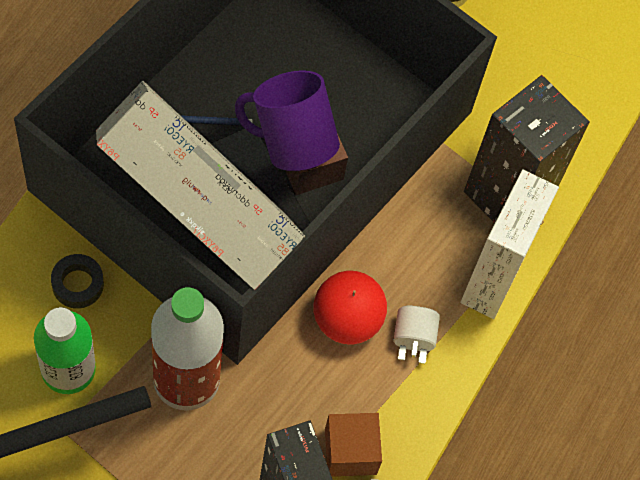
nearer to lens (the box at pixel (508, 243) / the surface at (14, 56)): The box at pixel (508, 243).
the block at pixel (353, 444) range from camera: 1.71 m.
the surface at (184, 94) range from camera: 1.90 m.
